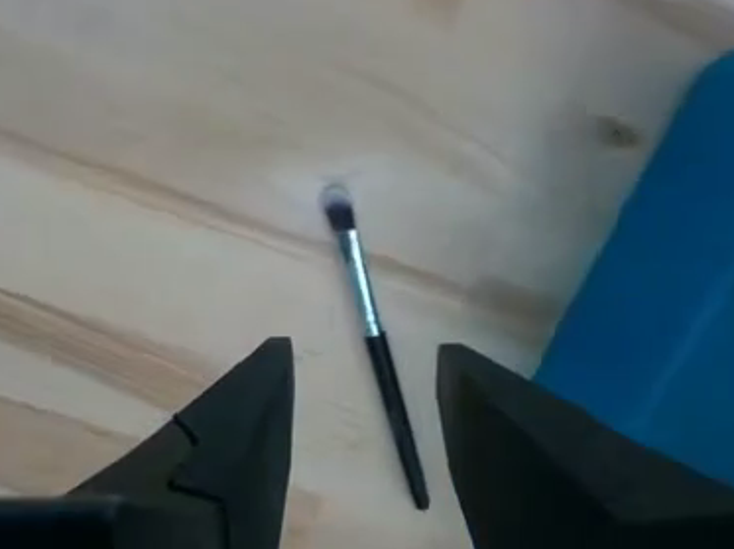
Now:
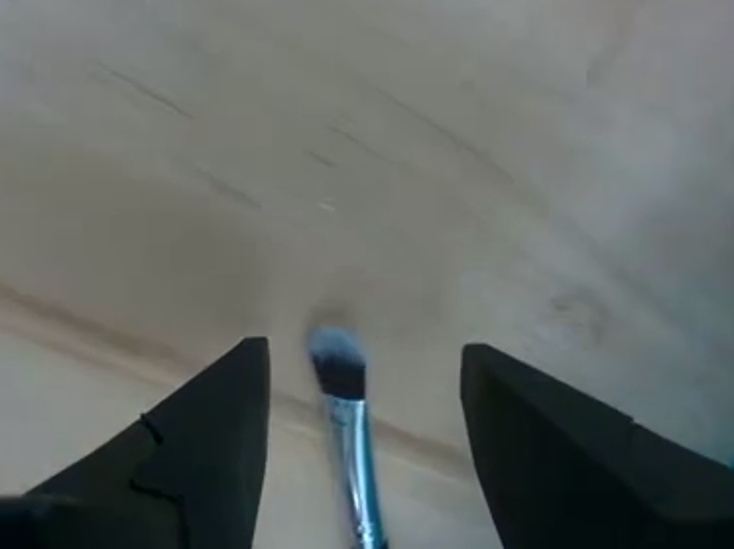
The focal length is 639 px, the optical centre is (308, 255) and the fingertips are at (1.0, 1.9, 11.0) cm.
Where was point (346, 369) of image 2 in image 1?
[343, 212]
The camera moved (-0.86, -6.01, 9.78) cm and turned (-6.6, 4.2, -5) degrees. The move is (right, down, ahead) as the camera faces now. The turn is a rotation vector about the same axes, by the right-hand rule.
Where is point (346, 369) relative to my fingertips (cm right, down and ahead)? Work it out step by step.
Match in image 1: (343, 212)
Lens distortion: small
Without the rotation = (343, 212) rotated by (6.6, -4.2, 5) degrees = (303, 139)
Shift in y = 139 - 369 = -230 px
Pixels from centre = 139 - 255 = -116 px
Depth = (focal length * move down - pixels from centre * move ahead) / shift = (639 * (-6.01) - (-116) * 9.78) / (-230) = (-3840.39 - (-1134.48)) / (-230) = -2705.91 / (-230) = 11.8 cm
Right of the camera = (x - centre x) * depth / focal length = (346 - 308) * 11.8 / 639 = 0.7 cm
Down from the camera = (y - centre y) * depth / focal length = (369 - 255) * 11.8 / 639 = 2.1 cm
From the fingertips = (right, down, depth) - fingertips = (0.7, 2.1, 11.8) - (1.0, 1.9, 11.0) = (-0.3, 0.2, 0.8) cm
Would closing now pinch that exact spot? maybe
